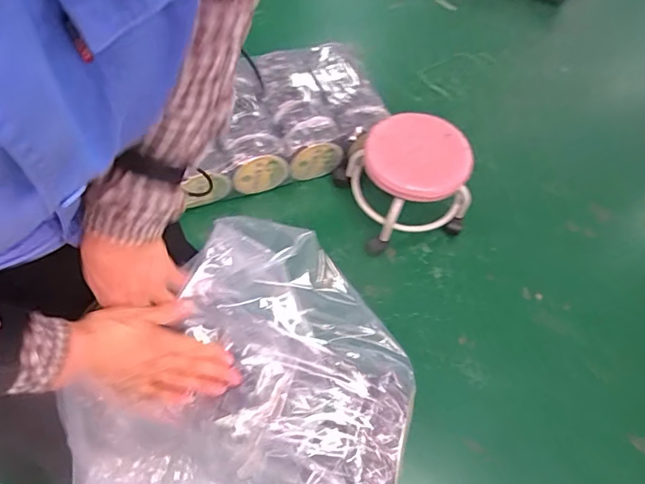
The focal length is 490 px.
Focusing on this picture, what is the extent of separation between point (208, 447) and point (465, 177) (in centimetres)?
95.3

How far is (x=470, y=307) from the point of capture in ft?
4.287

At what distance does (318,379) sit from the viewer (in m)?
0.514

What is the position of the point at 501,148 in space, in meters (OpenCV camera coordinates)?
(0.569, -0.292, 1.616)

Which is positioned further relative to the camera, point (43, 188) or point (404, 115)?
point (404, 115)

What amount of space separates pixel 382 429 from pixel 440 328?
0.788 m

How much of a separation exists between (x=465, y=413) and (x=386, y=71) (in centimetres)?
119.0

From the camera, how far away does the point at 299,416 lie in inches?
19.34

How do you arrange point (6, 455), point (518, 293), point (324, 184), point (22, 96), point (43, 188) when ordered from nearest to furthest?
point (22, 96) < point (43, 188) < point (6, 455) < point (518, 293) < point (324, 184)

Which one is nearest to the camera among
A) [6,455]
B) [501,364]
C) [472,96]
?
[6,455]

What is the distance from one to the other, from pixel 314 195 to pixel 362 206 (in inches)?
7.58

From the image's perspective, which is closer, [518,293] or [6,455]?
[6,455]

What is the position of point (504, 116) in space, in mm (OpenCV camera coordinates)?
(588, -400, 1658)

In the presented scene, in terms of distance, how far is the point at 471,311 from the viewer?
1.299 m

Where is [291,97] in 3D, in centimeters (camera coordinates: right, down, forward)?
(-8.9, -40.6, 144.4)

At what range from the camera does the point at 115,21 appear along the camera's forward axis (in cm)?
20.9

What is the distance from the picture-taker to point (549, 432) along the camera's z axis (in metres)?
1.122

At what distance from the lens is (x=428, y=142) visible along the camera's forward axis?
4.145 feet

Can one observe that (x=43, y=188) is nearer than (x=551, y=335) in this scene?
Yes

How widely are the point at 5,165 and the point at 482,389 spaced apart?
117.9 centimetres

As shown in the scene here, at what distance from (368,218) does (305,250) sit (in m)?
0.870

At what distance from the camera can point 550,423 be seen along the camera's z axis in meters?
1.129

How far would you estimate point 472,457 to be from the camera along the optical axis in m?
1.089
